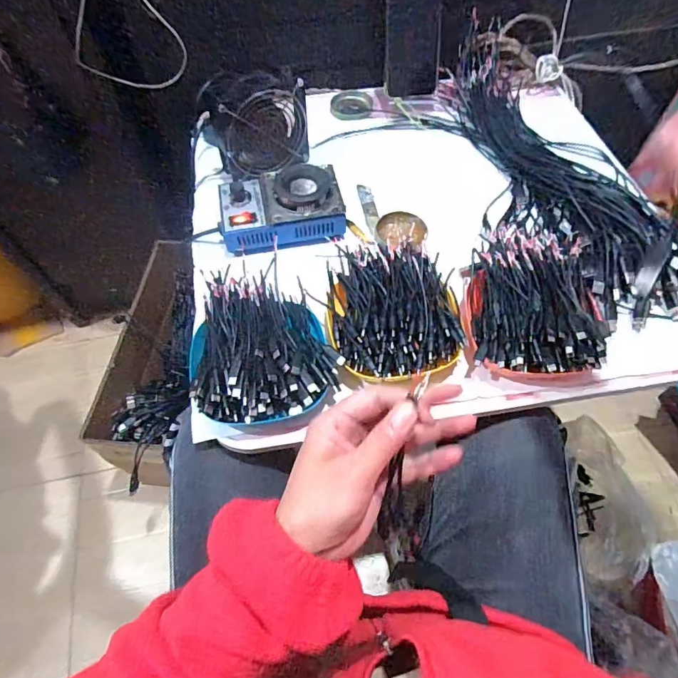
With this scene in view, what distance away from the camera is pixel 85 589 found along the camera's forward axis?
82.8 cm

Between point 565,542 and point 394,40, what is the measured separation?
699 millimetres

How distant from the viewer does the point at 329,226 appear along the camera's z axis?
561 millimetres

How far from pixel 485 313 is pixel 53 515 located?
2.916 feet

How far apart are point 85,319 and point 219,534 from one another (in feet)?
3.276

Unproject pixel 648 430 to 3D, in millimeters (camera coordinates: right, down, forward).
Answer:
(656, 198, 961)

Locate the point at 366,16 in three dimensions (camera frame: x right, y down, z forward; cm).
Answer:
(3.8, -45.8, 67.6)

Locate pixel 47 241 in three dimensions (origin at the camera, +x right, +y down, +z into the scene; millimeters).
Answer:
(-629, -208, 983)

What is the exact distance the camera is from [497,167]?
64.5 centimetres

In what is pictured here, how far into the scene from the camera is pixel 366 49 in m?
0.702

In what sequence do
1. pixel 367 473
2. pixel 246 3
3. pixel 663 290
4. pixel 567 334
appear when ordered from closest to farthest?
pixel 367 473
pixel 567 334
pixel 663 290
pixel 246 3

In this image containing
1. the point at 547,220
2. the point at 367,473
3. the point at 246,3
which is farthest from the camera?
the point at 246,3

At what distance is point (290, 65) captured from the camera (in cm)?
71.5

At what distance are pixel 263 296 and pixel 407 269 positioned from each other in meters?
0.157

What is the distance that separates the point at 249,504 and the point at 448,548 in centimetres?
27.1

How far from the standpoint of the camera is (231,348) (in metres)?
0.432

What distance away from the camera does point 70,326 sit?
1.123m

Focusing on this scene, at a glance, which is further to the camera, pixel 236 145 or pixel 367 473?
pixel 236 145

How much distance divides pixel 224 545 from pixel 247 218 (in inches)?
15.09

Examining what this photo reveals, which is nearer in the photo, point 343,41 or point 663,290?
point 663,290

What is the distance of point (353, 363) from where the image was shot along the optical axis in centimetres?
45.5

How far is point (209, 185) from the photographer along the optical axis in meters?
0.646

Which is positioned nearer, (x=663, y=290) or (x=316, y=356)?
(x=316, y=356)
